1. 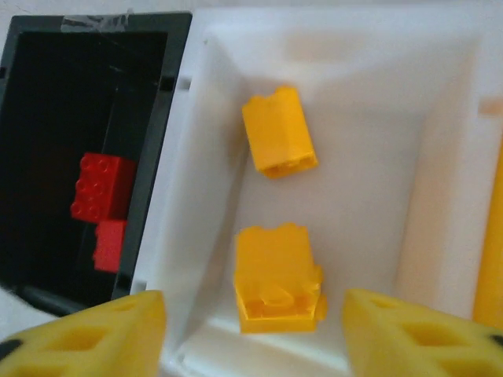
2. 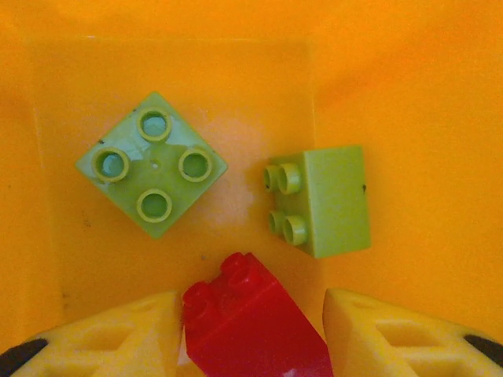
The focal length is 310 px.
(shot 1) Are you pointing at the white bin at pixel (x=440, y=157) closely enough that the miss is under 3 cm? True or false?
false
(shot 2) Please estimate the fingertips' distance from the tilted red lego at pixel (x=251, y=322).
roughly 0.5 cm
